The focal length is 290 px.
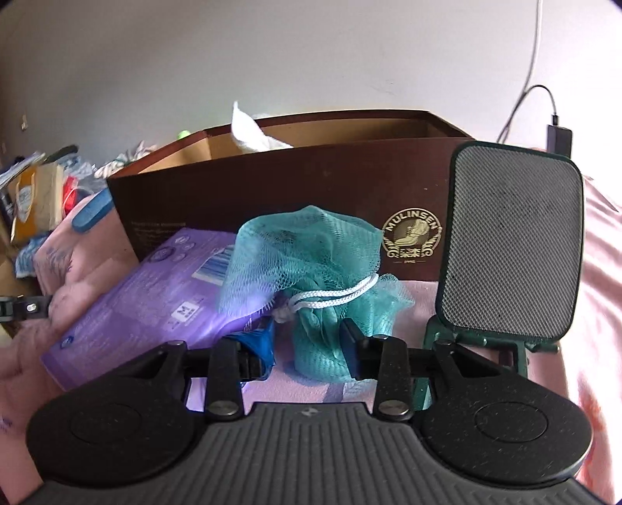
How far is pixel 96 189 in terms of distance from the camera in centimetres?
64.6

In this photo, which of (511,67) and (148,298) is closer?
(148,298)

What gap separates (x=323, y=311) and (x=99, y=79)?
109.0 cm

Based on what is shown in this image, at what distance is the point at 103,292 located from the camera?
25.9 centimetres

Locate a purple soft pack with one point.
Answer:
(156, 288)

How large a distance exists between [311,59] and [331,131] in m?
0.331

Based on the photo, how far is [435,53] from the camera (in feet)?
1.462

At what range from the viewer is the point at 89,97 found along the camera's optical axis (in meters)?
0.706

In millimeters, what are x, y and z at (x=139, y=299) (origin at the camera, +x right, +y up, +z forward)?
(-96, -27, 141)

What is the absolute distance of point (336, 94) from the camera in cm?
55.9

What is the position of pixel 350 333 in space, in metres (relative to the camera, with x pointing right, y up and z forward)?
(0.016, -0.031, 0.108)

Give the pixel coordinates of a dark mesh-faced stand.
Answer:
(509, 249)

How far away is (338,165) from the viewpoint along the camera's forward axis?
15.9 cm

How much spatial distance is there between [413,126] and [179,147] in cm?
29.8

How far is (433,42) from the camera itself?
43.3cm

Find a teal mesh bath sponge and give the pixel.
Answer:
(311, 264)

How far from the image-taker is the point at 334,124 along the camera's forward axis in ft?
1.079

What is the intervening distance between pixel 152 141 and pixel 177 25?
1.203ft

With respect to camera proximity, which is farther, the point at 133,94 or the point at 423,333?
the point at 133,94

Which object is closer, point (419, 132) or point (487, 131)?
point (419, 132)
